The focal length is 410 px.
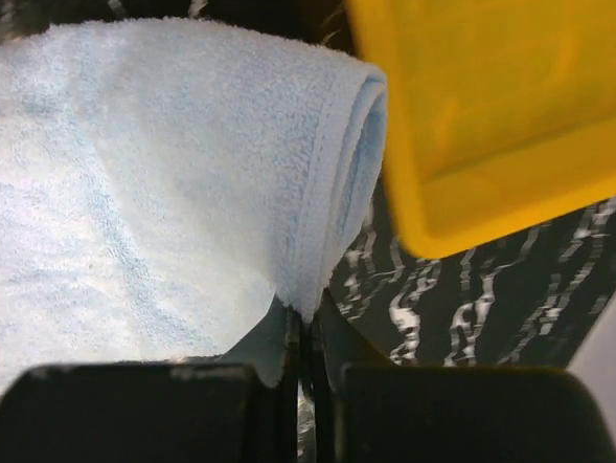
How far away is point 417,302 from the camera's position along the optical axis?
0.294 meters

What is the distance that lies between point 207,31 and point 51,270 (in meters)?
0.126

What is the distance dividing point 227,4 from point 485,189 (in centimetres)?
15.9

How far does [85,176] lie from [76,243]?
0.104 ft

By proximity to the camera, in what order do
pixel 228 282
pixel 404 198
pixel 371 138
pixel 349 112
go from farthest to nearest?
1. pixel 404 198
2. pixel 228 282
3. pixel 371 138
4. pixel 349 112

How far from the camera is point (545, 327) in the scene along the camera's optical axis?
330mm

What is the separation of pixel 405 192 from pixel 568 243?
0.613 ft

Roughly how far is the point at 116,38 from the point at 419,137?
6.36 inches

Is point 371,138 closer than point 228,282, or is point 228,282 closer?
point 371,138

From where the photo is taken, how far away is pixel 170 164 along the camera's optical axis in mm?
137

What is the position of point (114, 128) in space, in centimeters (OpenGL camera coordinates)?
(-6.8, 3.6, -14.4)

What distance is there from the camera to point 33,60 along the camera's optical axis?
153mm

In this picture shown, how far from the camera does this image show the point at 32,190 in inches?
6.47

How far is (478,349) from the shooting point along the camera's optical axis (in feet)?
1.072

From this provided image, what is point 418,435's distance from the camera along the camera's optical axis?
3.0 cm

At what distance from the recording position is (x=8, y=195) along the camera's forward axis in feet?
0.545

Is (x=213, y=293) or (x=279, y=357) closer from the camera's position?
(x=279, y=357)

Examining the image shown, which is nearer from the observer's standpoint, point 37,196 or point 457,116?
point 37,196

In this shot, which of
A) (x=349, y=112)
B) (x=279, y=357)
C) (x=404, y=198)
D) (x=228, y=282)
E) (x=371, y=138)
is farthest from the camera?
(x=404, y=198)

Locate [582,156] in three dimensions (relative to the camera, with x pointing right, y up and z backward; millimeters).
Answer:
(148, 40, -218)

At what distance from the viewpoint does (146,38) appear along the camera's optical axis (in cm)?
13.5

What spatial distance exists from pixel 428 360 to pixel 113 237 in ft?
0.839

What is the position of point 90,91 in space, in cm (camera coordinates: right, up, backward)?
(-7.7, 5.0, -14.6)
